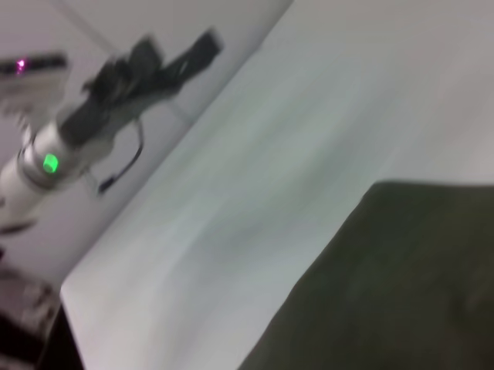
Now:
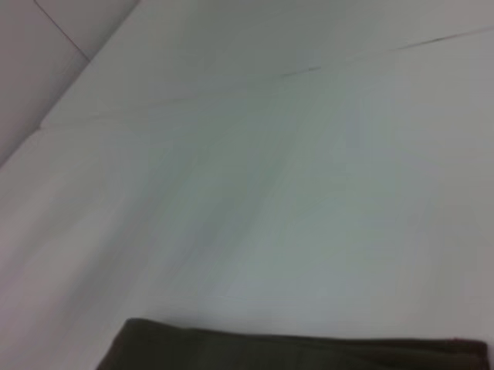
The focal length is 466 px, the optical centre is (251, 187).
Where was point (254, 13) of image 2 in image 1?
out of view
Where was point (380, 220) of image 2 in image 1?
out of view
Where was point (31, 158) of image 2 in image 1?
[254, 70]
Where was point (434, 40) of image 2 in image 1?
out of view
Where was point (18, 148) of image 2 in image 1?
[240, 63]
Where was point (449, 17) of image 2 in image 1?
out of view
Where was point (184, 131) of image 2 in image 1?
[410, 30]
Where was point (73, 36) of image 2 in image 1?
out of view
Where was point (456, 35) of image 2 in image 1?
out of view
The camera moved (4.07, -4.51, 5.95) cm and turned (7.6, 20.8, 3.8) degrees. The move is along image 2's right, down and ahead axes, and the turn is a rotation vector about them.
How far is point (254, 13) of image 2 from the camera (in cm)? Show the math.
Same point in image 1: out of view, so can't triangulate
Estimated depth: about 63.0 cm
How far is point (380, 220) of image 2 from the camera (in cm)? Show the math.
Same point in image 1: out of view, so can't triangulate
Estimated depth: about 28.6 cm
